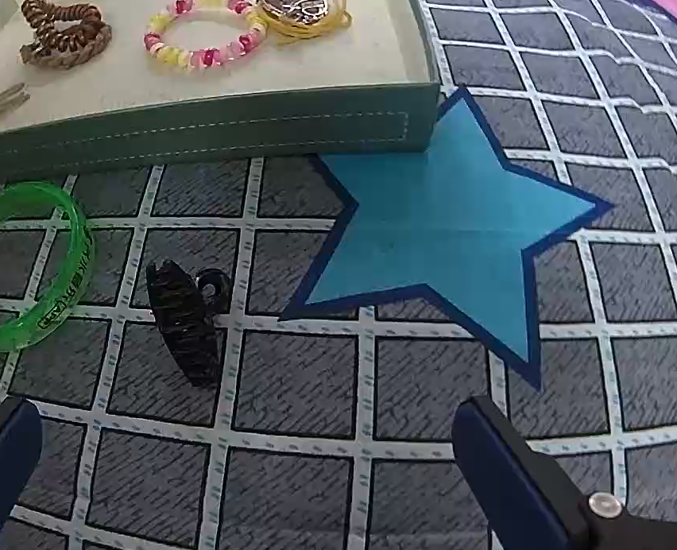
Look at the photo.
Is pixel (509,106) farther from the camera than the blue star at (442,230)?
yes
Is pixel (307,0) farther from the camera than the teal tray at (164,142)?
yes
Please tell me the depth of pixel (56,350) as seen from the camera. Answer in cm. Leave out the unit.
15.3
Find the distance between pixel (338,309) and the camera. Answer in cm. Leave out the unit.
16.1
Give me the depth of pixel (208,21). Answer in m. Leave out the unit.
0.238
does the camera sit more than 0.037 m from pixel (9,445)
yes
